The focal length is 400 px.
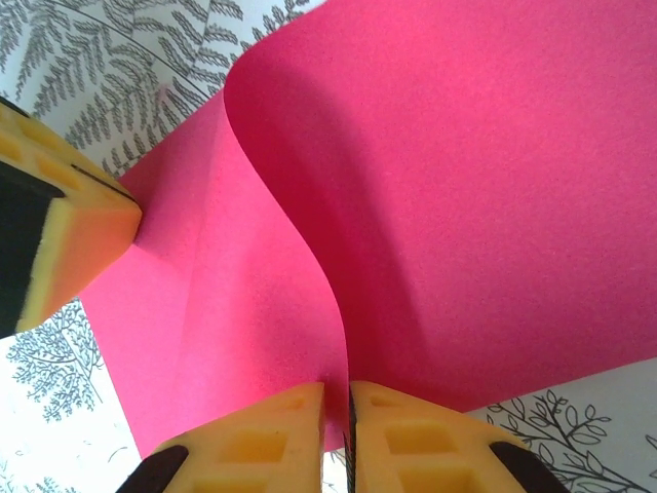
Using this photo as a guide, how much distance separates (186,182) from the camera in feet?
0.36

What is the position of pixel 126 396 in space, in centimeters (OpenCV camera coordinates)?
(-6.6, 4.9, 12.8)

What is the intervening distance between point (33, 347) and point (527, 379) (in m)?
0.16

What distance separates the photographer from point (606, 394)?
77 mm

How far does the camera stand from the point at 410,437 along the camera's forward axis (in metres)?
0.07

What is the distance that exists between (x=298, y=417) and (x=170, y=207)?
0.07 meters

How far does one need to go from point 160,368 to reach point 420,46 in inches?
4.42

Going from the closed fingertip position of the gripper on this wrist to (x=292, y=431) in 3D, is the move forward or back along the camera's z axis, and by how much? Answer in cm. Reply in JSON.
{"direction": "back", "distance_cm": 2.6}

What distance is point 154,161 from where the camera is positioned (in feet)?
0.38

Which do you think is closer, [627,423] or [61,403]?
[627,423]

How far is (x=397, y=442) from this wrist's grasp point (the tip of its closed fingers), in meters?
0.03

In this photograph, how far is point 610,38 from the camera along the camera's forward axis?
0.236ft

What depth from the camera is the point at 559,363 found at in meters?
0.08

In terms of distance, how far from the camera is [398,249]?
0.09 metres

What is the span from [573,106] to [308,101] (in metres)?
0.06

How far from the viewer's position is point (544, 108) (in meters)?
0.08

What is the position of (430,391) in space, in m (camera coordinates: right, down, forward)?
(0.022, 0.032, 0.088)

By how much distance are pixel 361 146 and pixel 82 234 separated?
0.216 ft

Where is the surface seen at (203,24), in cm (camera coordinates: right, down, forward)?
(-3.4, -5.9, 10.6)

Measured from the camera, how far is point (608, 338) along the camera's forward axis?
0.07 m

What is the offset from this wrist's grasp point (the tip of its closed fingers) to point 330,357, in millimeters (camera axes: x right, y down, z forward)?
(-2, -9, 1)

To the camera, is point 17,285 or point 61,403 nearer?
point 17,285

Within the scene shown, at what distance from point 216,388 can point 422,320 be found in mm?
59

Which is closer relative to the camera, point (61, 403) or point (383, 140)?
point (383, 140)

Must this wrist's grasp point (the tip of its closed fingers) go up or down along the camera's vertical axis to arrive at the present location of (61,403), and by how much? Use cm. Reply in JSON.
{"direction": "down", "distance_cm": 2.1}
